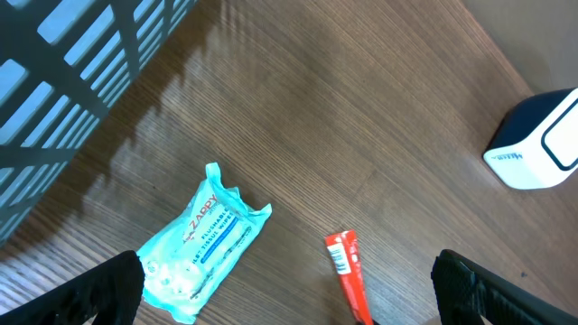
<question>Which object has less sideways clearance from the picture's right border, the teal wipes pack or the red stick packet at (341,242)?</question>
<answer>The red stick packet</answer>
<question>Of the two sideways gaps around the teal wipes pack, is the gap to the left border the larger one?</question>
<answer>No</answer>
